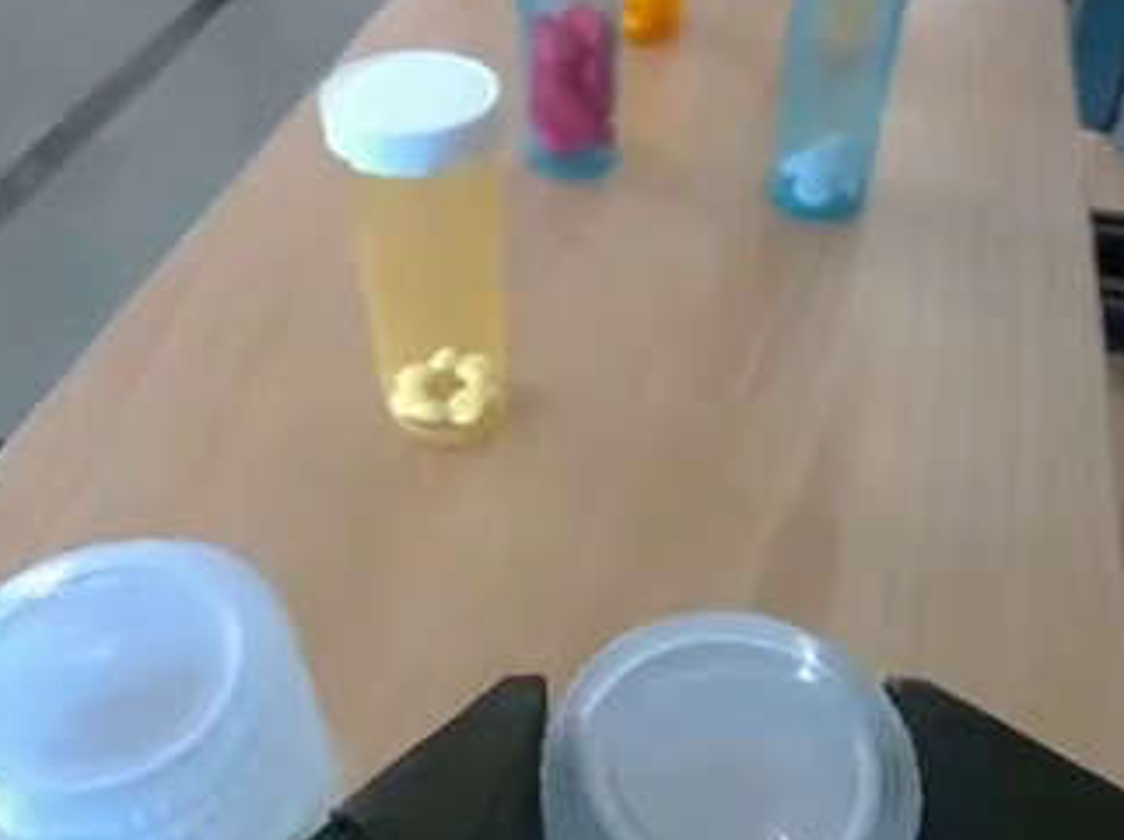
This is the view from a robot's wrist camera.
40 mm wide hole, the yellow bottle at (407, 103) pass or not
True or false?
True.
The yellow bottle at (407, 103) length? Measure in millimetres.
59 mm.
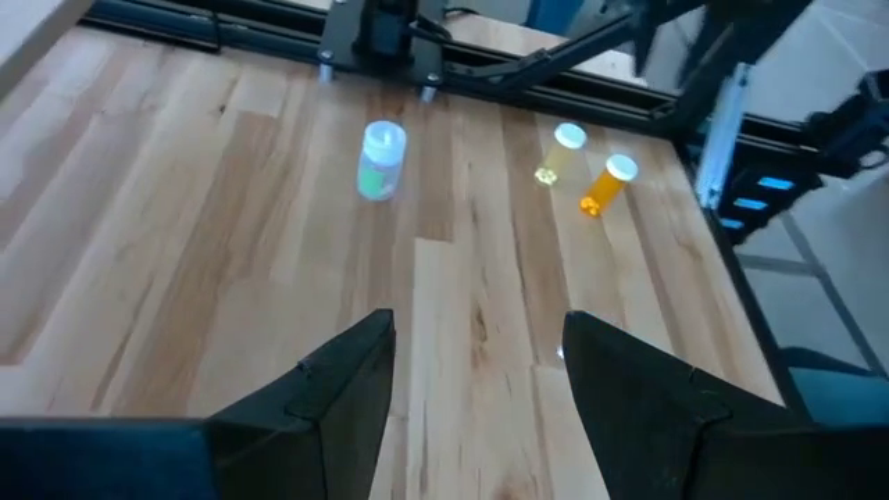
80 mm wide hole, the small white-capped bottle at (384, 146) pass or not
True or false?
True.
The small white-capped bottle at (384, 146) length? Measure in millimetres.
66 mm.
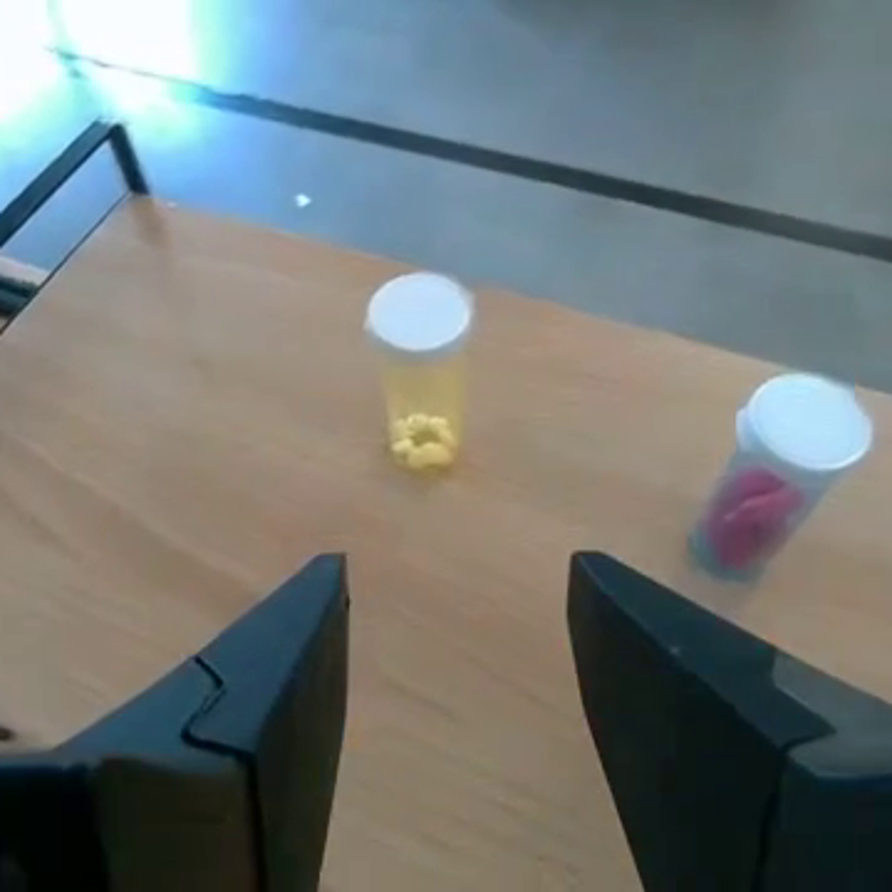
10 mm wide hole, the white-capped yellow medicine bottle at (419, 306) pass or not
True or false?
False.
